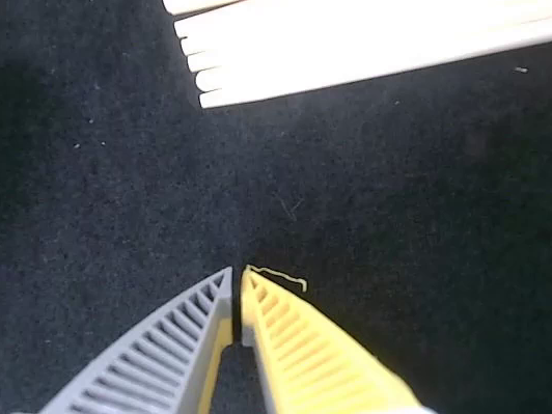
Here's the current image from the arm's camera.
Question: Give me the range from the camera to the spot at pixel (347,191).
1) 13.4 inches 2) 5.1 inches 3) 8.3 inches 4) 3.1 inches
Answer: 2

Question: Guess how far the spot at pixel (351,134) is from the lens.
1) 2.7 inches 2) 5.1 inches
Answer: 2

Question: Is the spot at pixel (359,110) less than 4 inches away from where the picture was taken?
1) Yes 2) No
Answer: 2

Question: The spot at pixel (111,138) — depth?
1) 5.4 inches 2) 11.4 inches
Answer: 1

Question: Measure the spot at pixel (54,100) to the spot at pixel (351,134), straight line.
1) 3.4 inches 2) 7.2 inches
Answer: 1

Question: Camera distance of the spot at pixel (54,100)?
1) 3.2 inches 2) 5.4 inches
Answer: 2

